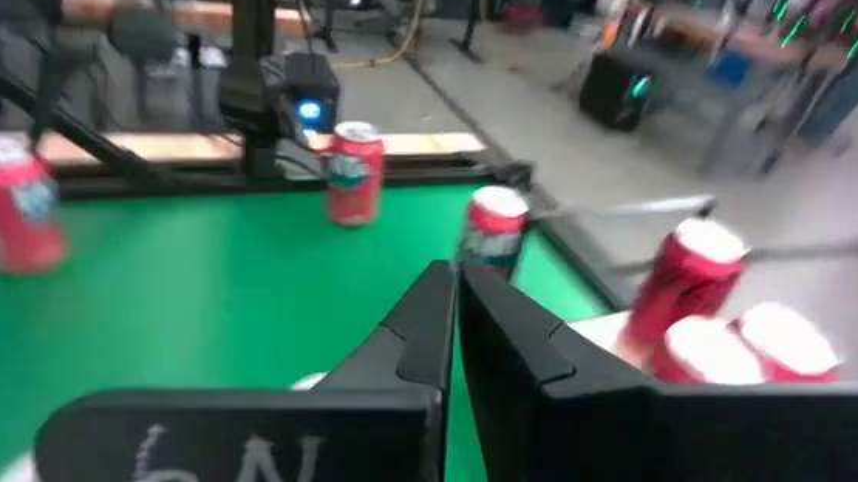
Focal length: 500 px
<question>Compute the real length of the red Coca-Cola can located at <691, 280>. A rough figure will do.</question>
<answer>6 inches</answer>
